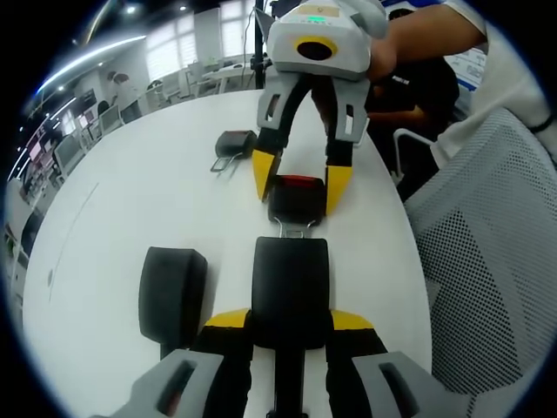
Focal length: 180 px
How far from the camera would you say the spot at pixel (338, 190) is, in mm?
158 millimetres
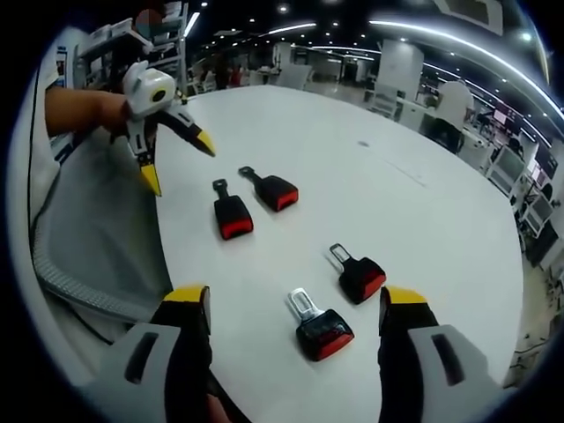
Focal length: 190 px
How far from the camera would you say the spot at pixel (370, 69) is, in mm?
3304 millimetres
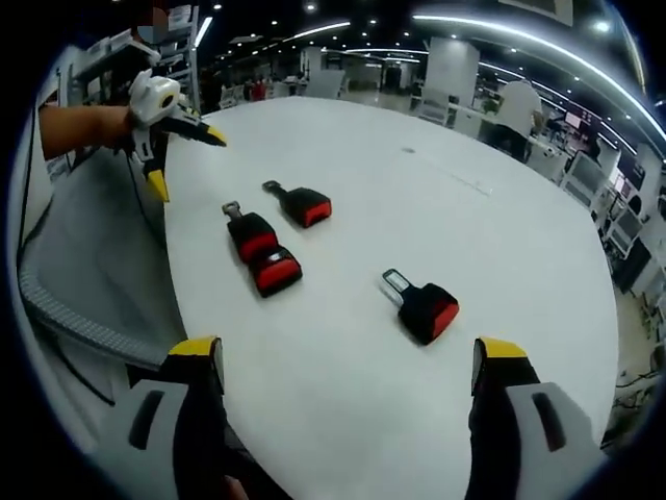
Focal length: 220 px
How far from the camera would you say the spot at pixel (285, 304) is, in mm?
226 millimetres
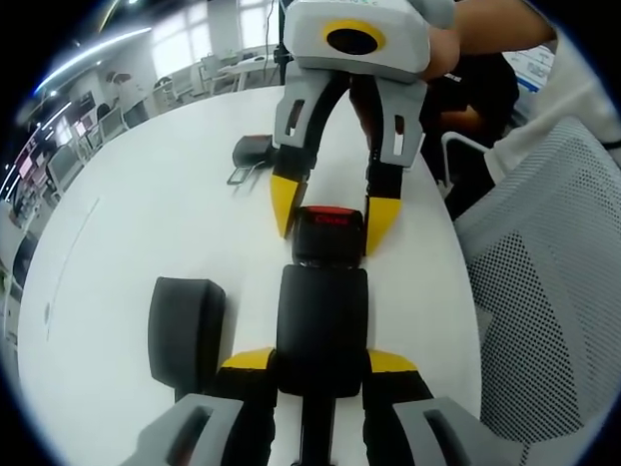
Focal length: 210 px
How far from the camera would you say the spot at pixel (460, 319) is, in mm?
125 millimetres
